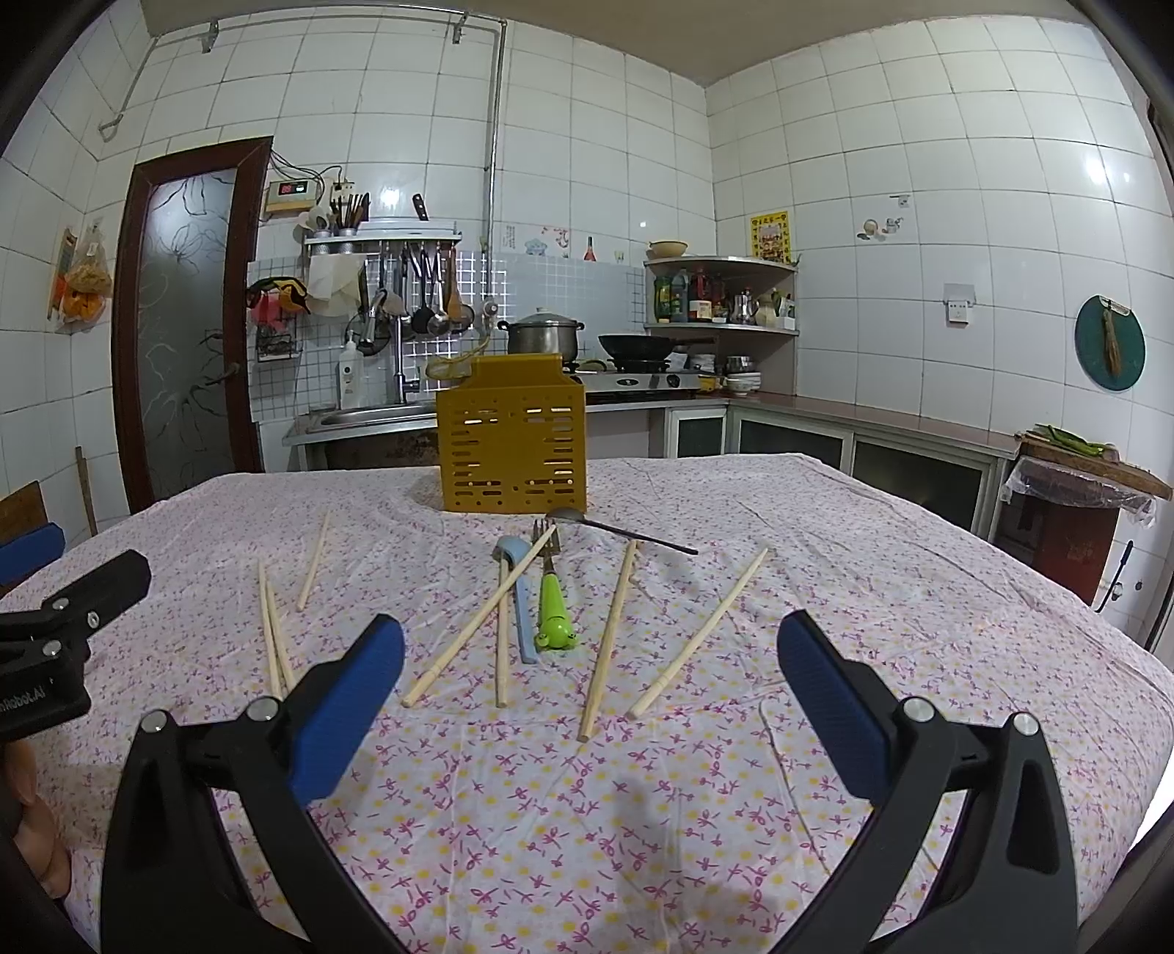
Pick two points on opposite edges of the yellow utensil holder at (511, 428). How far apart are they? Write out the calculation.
Actual size ≈ 15.2 cm
Edges: (438, 435), (585, 433)
Apparent size = √((585 - 438)² + (435 - 433)²) = 147 px
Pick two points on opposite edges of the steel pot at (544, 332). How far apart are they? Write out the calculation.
Actual size ≈ 27.5 cm
Edges: (498, 327), (576, 341)
Apparent size = √((576 - 498)² + (341 - 327)²) = 79 px
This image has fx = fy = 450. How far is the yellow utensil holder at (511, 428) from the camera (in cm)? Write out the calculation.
Distance = focal length · actual size / apparent size = 450 · 15.2 / 147 = 46.5 cm
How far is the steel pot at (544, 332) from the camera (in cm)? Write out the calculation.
Distance = focal length · actual size / apparent size = 450 · 27.5 / 79 = 156.6 cm
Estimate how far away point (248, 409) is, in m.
1.315
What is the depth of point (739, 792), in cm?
14.2
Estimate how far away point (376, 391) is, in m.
1.534
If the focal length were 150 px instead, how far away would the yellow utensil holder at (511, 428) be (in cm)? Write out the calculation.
Distance = focal length · actual size / apparent size = 150 · 15.2 / 147 = 15.5 cm
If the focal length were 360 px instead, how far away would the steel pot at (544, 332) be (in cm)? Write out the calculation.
Distance = focal length · actual size / apparent size = 360 · 27.5 / 79 = 125.3 cm
